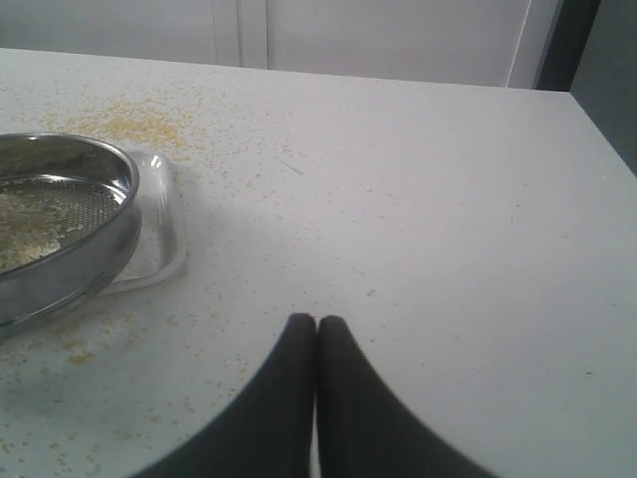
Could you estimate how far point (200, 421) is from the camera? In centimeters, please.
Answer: 27.5
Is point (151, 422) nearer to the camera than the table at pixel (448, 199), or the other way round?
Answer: point (151, 422)
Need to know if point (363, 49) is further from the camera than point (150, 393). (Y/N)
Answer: Y
